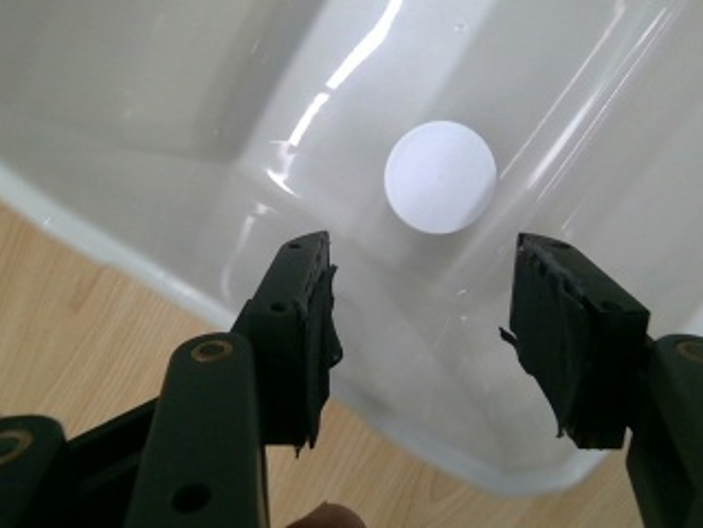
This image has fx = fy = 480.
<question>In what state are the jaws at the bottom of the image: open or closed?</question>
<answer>Open</answer>
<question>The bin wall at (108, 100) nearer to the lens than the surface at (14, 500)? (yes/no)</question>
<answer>no</answer>
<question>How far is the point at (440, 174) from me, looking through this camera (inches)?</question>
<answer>7.1</answer>
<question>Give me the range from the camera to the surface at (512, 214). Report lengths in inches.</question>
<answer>8.8</answer>
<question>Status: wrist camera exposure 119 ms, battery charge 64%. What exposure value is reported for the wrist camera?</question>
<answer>The reported wrist camera exposure is 119 ms.</answer>
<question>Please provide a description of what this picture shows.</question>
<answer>A black two-jawed gripper is positioned over a pale, glossy plastic container holding a round white object, with a light wood-grain surface beneath.</answer>
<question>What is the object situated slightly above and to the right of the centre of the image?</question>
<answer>A round, white, disc-like object</answer>
